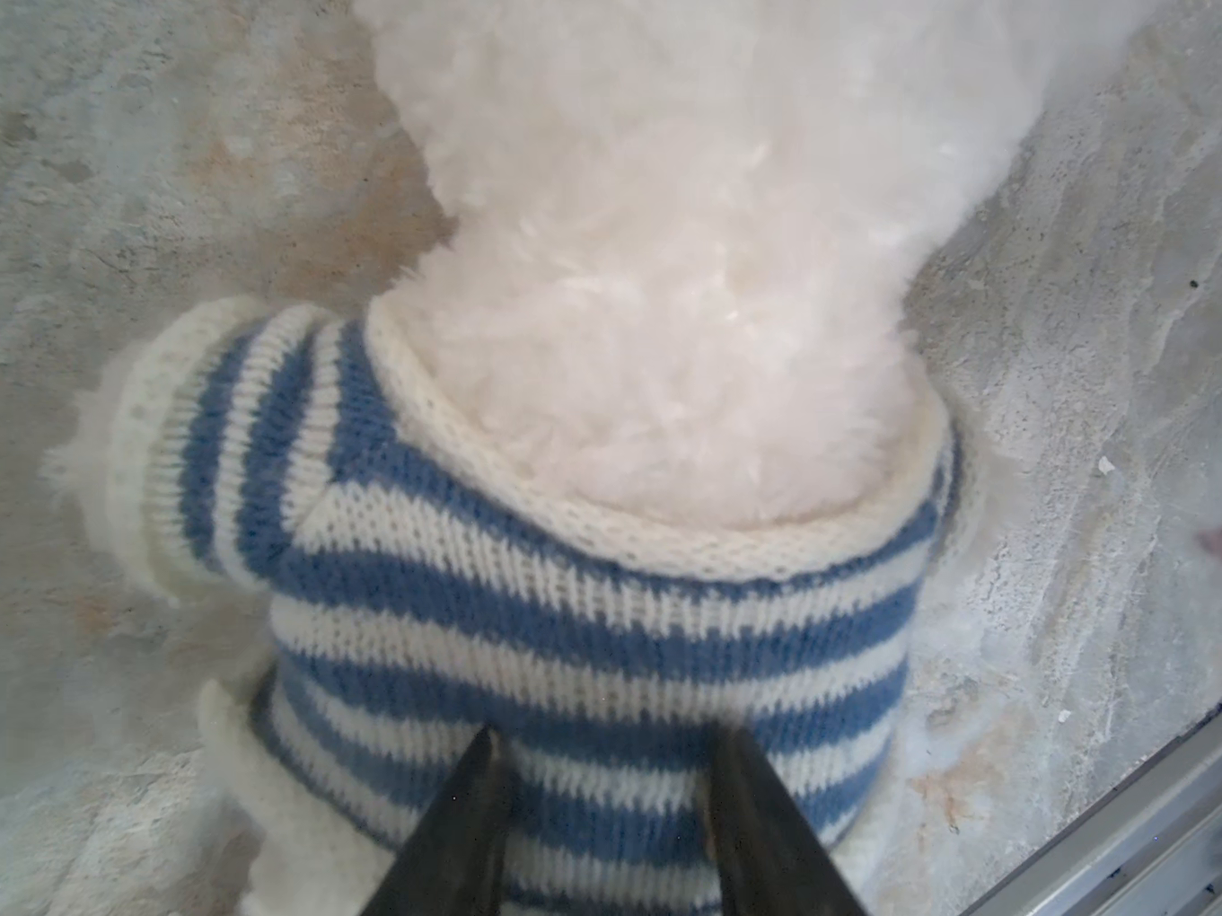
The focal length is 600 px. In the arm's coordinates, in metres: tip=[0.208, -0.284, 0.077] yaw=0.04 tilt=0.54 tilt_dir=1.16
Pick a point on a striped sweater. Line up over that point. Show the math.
Striped sweater: at (569, 612)
Going straight down, the gripper lands at: (603, 760)
Error right in the image ~ -0.007 m
Error up in the image ~ 0.024 m
Image right, in the arm's axes = (cos(yaw), sin(yaw)) = (cos(0.04), sin(0.04)) = (0.999, 0.040)
Image up, in the arm's axes = (-sin(yaw), cos(yaw)) = (-0.040, 0.999)
Move = error right * image right + error up * image up = -0.007 * (0.999, 0.040) + 0.024 * (-0.040, 0.999) = (-0.008, 0.024) m
Goal = tip + move = (0.208, -0.284) + (-0.008, 0.024) = (0.200, -0.260) m
Length of the move = sqrt((-0.008)**2 + 0.024**2) = 0.025 m
Lined up before moving (within 0.02 m)? 0.025 >= 0.02, so no
